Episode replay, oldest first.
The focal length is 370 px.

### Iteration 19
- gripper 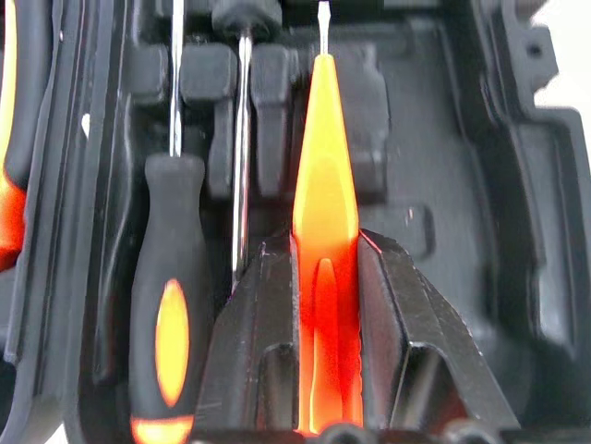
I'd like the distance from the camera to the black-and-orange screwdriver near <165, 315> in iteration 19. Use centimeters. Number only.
9.7

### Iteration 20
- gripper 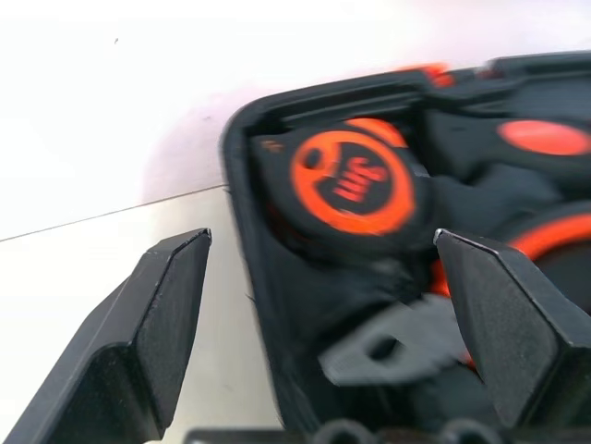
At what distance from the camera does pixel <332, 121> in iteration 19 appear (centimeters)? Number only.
9.6
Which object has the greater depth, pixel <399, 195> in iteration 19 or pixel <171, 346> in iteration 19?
pixel <399, 195> in iteration 19
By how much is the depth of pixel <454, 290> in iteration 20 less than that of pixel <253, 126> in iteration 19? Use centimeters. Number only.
2.4
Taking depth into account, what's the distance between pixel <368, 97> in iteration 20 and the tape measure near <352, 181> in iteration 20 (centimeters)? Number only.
4.5
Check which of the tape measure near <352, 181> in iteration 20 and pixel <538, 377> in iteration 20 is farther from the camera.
tape measure near <352, 181> in iteration 20
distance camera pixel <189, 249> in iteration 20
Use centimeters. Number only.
8.4
